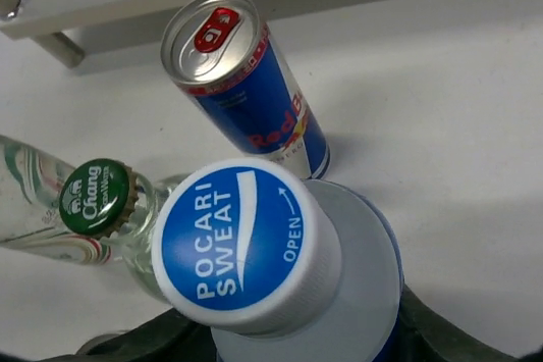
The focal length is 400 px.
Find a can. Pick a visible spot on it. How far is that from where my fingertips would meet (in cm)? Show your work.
Where the fingertips would meet: at (311, 278), depth ≈ 14.9 cm
Can: at (219, 52), depth ≈ 17.8 cm
Ahead = object depth − fingertip depth = 17.8 − 14.9 = 2.9 cm
Right of the fingertips ≈ -4.2 cm
Down from the fingertips ≈ -9.7 cm
Straight-line distance = √(ahead² + right² + down²) = √(2.9² + (-4.2)² + (-9.7)²) = 11.0 cm
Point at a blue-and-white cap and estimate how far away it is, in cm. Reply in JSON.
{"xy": [247, 246], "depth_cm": 6.8}
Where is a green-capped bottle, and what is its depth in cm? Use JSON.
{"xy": [29, 176], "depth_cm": 22.7}
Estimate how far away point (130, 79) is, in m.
0.38
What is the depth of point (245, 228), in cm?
6.9
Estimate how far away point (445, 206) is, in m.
0.27
